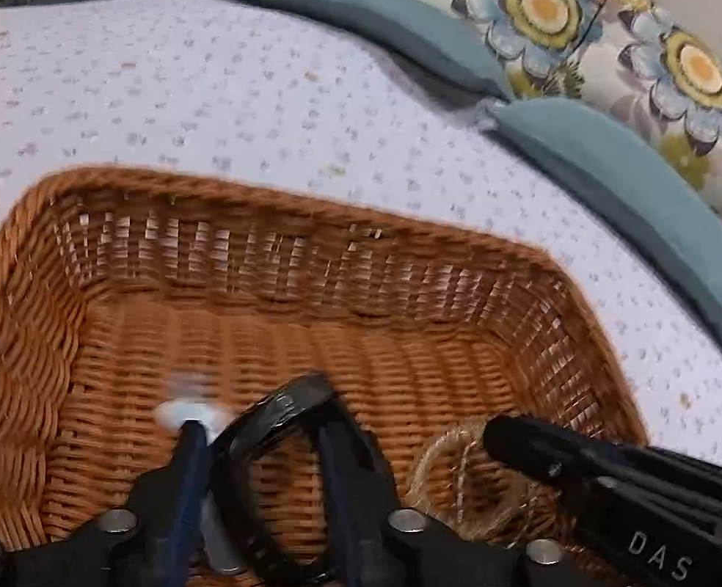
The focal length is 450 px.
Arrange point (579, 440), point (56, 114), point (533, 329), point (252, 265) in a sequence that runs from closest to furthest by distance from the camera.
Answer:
point (579, 440) < point (252, 265) < point (533, 329) < point (56, 114)

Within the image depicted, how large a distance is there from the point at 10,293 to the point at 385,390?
0.551 ft

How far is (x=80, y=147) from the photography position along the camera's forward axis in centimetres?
26.6

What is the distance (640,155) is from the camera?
0.567m

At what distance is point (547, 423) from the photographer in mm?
160

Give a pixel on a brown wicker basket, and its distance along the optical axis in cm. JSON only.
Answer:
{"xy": [42, 401], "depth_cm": 13.1}

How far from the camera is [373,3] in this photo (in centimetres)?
60.2

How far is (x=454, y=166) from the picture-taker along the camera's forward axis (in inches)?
19.37

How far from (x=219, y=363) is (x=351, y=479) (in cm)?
11.5

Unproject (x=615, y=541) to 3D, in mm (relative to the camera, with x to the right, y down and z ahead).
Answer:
(72, 62, 94)

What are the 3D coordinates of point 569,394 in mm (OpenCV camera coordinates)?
(117, 52, 226)

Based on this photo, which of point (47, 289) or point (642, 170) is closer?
point (47, 289)

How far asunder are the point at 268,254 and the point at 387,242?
59mm

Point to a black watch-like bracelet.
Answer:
(268, 519)

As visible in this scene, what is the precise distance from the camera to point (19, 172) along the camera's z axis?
0.739 feet

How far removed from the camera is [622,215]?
53.8 cm

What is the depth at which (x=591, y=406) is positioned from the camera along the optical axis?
21.3 cm

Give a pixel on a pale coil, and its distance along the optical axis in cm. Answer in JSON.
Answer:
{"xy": [461, 475], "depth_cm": 19.5}

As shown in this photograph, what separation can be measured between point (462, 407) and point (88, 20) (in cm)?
69.5

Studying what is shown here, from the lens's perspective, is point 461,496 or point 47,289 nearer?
point 47,289
